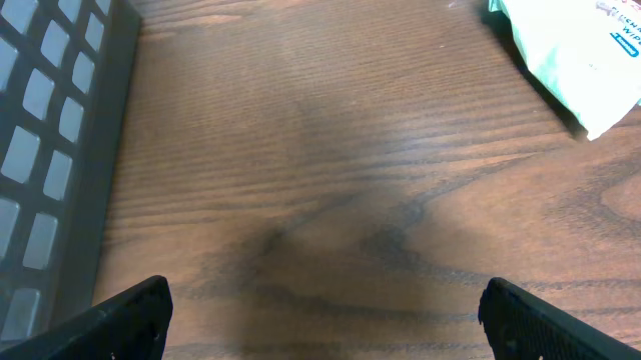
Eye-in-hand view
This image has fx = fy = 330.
Prompt: move needed by the fingertips to reach the pale green packet at (x=577, y=35), gripper frame
I need it in millimetres.
Response: Right: 143 mm, then up: 66 mm, then forward: 127 mm.

